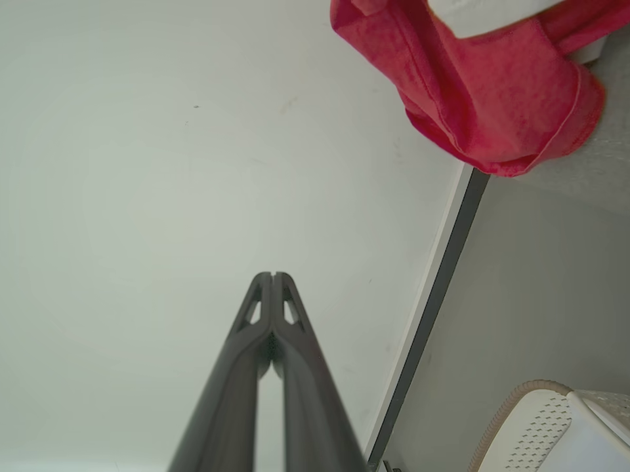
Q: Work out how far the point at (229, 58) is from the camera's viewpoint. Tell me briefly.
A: In this image, the depth of the point at (229, 58) is roughly 54.6cm.
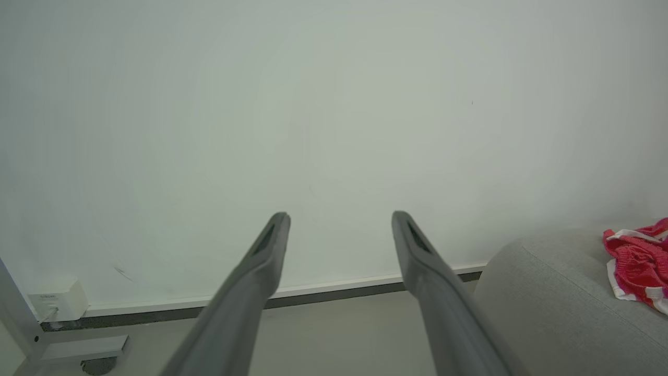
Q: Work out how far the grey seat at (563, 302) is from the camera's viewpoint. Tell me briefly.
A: In this image, the depth of the grey seat at (563, 302) is roughly 44.1cm.
